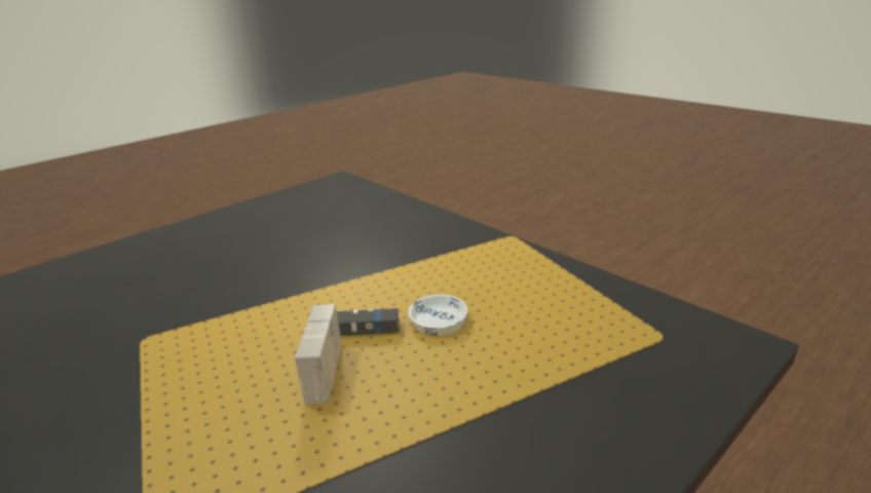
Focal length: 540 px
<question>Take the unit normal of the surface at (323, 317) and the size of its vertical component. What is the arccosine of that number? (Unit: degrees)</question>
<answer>0</answer>
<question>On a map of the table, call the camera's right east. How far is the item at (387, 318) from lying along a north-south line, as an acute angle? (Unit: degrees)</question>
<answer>90</answer>
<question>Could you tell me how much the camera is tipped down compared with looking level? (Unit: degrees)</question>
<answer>27</answer>
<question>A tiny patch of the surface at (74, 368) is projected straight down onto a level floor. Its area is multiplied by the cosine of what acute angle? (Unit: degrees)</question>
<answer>0</answer>
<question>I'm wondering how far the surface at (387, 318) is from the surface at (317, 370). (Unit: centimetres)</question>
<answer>12.7</answer>
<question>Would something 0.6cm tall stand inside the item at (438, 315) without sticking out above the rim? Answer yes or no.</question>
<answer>Yes</answer>
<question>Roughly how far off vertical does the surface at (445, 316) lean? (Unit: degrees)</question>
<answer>90</answer>
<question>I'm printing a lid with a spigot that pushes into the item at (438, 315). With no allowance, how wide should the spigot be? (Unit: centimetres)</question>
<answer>6.5</answer>
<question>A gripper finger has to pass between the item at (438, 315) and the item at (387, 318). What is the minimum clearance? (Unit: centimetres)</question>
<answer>1.2</answer>
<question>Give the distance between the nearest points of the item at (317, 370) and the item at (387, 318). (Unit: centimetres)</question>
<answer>1.9</answer>
